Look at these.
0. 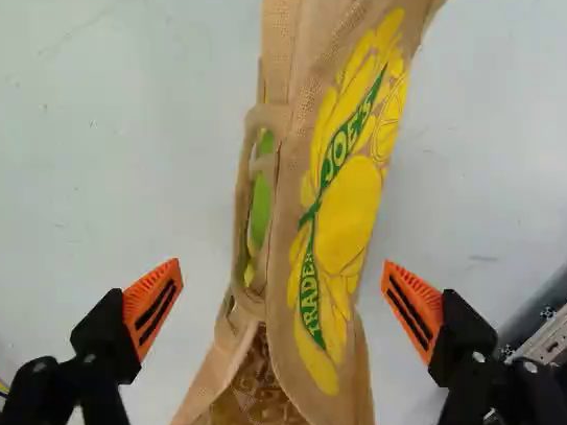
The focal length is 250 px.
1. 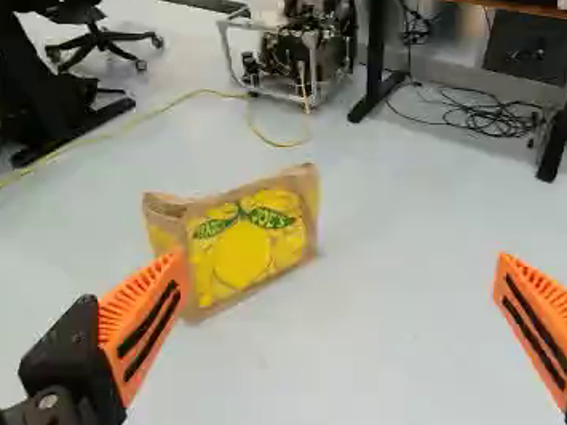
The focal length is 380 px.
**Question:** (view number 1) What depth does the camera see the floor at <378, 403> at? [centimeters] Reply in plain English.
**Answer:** 93.0 cm.

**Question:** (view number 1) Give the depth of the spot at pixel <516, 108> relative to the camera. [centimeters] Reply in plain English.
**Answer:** 173.4 cm from the camera.

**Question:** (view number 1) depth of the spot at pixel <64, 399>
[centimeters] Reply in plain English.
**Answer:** It's 11.9 cm away.

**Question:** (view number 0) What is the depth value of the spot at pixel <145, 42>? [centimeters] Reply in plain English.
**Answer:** It's about 40.5 cm away.

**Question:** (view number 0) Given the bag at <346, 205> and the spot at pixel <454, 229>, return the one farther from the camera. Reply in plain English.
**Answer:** The spot at pixel <454, 229> is more distant.

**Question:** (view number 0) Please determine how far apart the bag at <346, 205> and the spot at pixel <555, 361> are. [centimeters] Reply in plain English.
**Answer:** Somewhere around 47.3 cm.

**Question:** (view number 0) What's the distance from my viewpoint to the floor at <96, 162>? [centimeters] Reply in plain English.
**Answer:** Approximately 47.5 cm.

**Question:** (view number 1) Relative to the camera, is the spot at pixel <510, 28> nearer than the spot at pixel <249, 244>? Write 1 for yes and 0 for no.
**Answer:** 0

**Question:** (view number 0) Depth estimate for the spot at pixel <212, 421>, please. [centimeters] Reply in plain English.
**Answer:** 22.4 cm, roughly.

